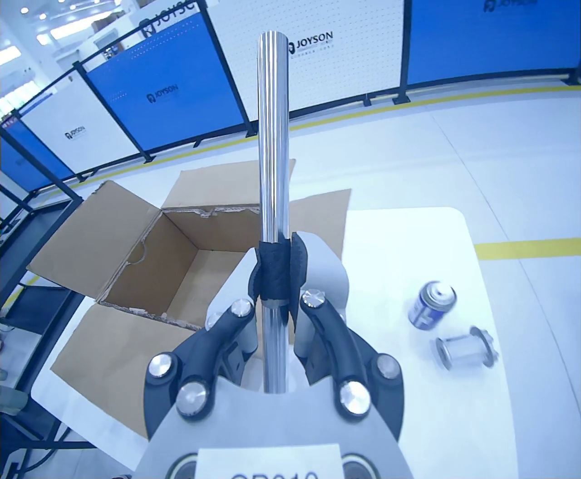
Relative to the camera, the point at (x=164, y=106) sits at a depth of 7 feet.
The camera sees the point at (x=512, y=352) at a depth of 2 feet.
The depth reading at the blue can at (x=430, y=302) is 1 foot.
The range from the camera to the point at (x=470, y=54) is 5 feet.
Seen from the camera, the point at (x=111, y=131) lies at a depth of 8 feet.
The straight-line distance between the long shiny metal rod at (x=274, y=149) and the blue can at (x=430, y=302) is 1 foot.
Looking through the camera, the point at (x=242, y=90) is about 7 feet away.
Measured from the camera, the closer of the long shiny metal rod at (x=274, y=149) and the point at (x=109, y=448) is the long shiny metal rod at (x=274, y=149).
